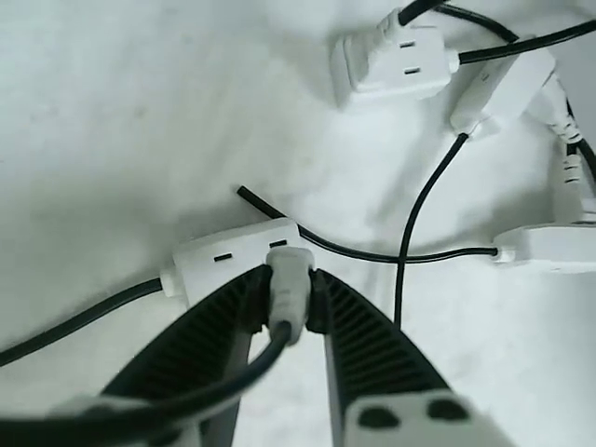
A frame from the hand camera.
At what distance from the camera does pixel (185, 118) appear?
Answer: 183 millimetres
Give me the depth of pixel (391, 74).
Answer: 191 millimetres
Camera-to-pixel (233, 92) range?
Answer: 190 millimetres
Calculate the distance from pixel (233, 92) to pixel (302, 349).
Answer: 120 millimetres
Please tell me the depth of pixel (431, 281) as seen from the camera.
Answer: 212 millimetres
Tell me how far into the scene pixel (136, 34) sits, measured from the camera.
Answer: 180 millimetres
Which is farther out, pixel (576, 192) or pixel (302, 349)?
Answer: pixel (576, 192)
